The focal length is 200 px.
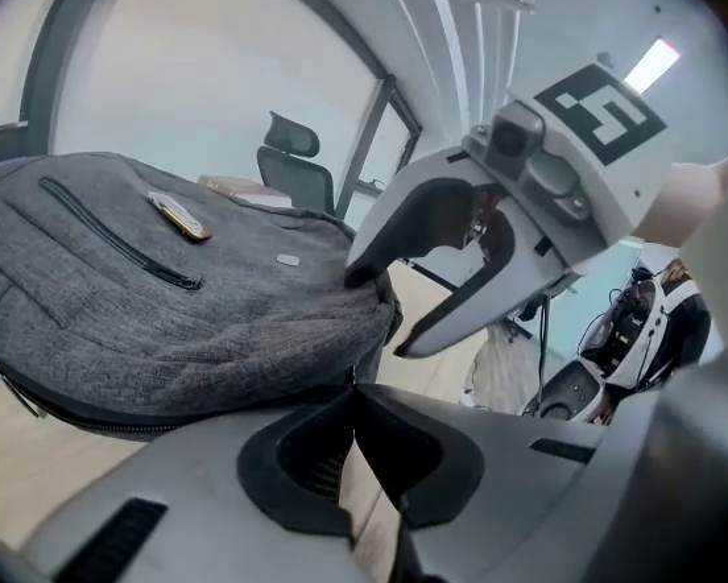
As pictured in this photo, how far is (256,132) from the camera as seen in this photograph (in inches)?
26.72

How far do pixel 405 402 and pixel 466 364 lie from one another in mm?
169

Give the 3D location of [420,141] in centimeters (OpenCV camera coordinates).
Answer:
(62.2, -158.5, 180.2)

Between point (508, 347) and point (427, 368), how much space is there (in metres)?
2.632

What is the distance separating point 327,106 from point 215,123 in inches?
25.87

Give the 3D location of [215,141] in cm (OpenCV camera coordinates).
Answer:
(-58.8, -61.1, 56.3)

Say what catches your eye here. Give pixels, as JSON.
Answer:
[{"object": "zipper", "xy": [69, 412]}]

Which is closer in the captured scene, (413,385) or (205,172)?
(413,385)

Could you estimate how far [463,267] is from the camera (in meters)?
2.550

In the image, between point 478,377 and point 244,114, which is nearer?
point 244,114

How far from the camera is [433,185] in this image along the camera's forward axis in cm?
10.5

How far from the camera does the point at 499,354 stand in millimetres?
1896

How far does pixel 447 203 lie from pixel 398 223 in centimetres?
3.3

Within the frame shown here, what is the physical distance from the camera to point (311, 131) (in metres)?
0.818

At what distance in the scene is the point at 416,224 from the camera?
0.120m

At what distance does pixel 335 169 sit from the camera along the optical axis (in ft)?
4.108

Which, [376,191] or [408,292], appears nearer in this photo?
[408,292]

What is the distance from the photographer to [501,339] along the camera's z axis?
221.8 cm
